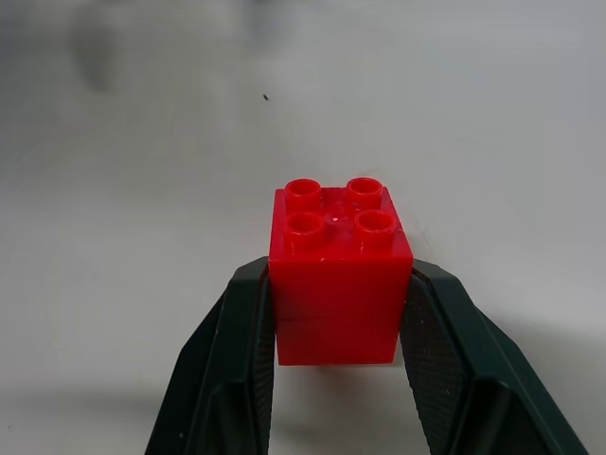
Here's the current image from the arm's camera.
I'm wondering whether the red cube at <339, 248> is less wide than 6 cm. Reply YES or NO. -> YES.
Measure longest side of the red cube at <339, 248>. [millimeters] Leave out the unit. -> 44
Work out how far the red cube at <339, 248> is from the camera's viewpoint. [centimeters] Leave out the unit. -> 7.9
